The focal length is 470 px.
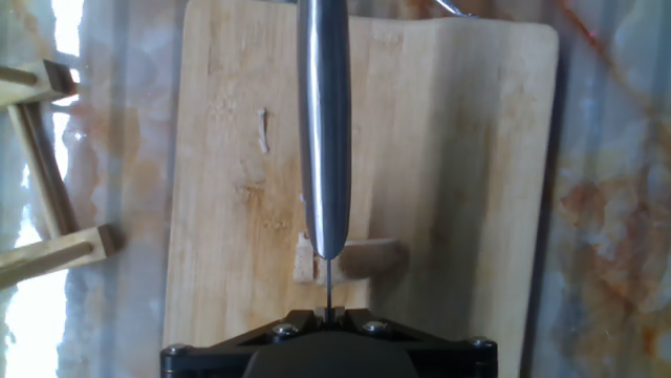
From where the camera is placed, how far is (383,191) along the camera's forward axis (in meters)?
0.30

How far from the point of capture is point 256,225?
306 mm

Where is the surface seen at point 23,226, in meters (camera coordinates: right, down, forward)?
(-0.214, 0.028, 0.322)

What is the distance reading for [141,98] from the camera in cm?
31.6

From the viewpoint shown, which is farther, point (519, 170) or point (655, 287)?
point (655, 287)

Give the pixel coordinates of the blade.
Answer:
(324,125)

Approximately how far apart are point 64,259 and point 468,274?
0.25 meters

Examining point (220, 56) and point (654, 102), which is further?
point (654, 102)

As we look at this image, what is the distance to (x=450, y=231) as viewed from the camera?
1.004ft

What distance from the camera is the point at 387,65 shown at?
298 mm

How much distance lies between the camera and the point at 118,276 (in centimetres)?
32.6

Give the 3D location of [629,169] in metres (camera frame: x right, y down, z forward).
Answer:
(0.197, -0.010, 0.322)

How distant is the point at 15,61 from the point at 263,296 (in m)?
0.23

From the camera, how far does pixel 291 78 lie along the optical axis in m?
0.30

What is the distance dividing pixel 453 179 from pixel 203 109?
165 mm

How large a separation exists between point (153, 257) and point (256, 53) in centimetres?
15.4

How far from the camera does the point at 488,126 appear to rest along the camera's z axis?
30.0cm
